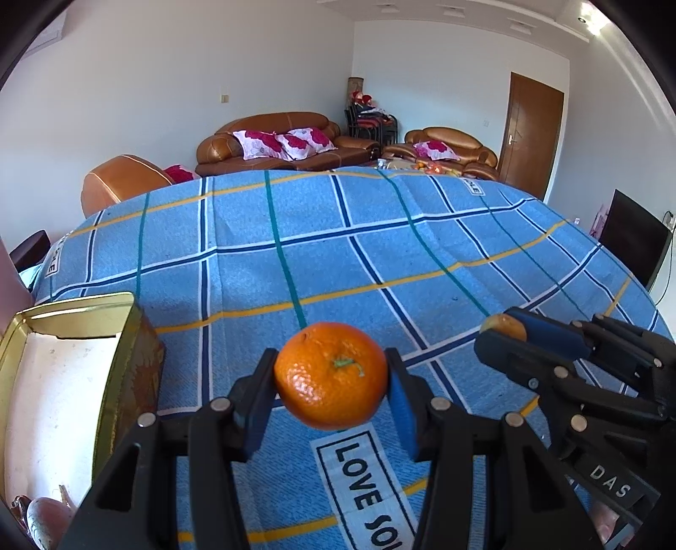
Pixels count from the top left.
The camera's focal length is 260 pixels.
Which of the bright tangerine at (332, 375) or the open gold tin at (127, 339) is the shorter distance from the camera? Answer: The bright tangerine, I think.
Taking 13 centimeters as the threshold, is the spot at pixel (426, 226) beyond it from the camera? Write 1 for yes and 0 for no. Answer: 1
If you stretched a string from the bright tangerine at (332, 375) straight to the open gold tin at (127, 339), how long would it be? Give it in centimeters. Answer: I get 12.2 centimeters.
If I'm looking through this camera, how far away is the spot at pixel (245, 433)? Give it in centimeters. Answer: Roughly 6.7 centimeters from the viewpoint.
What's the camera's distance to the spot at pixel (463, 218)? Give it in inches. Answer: The spot at pixel (463, 218) sits about 12.0 inches away.
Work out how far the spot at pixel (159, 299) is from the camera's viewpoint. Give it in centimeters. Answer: The camera is 20.1 centimeters from the spot at pixel (159, 299).
